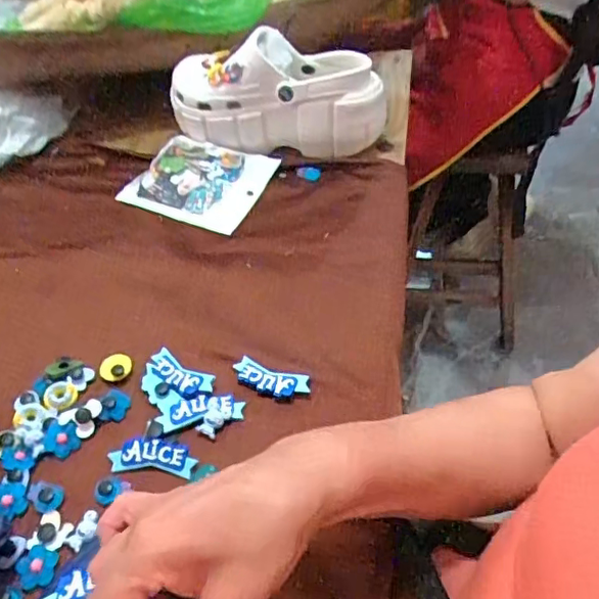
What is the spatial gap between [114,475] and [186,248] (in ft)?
0.755

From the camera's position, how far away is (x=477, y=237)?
111.4 centimetres

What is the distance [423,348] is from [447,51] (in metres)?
0.637

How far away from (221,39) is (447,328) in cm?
79.7

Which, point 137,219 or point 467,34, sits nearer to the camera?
point 137,219

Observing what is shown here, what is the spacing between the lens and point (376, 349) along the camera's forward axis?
0.468 meters

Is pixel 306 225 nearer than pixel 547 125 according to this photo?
Yes

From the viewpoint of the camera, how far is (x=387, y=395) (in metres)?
0.445

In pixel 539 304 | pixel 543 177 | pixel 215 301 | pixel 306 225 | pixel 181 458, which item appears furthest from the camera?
pixel 543 177

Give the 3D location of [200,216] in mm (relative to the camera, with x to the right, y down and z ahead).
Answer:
(-100, -84, 592)

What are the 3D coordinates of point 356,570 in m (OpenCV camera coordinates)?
(0.034, 0.162, 0.350)

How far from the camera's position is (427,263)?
1.163m

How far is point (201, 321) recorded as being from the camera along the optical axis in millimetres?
497

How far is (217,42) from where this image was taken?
2.267ft

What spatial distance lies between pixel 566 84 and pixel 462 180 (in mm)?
214

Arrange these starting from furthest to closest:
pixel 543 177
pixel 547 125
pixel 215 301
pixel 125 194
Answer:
pixel 543 177 → pixel 547 125 → pixel 125 194 → pixel 215 301

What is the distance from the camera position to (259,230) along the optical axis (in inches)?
22.92

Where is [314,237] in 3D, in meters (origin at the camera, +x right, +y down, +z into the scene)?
(0.014, -0.059, 0.558)

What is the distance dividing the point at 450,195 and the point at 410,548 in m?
0.810

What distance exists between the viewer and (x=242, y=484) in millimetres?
264

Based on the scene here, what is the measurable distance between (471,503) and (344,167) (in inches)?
15.21

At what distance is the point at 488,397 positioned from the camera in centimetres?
37.7

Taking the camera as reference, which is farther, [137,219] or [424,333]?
[424,333]
